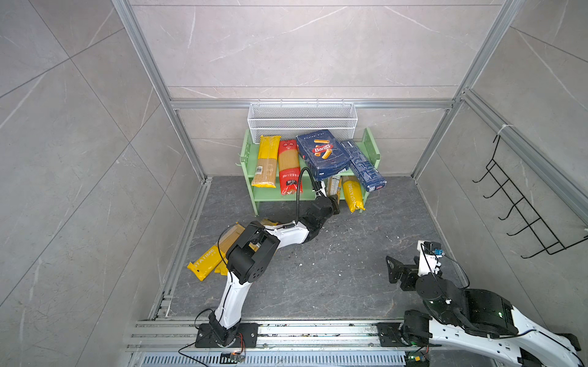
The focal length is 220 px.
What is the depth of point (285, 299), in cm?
82.8
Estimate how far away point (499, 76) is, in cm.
76.1
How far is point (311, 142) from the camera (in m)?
0.880
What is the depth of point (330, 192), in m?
0.920
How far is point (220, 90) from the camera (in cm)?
90.7
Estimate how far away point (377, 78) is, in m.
0.870
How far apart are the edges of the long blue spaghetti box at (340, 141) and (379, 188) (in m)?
0.263
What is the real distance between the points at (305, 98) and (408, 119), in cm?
47.6
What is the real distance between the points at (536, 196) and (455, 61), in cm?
54.2
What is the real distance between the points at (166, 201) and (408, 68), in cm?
110.2
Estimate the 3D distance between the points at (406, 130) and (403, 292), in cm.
71.4
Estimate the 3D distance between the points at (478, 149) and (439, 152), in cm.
23.2
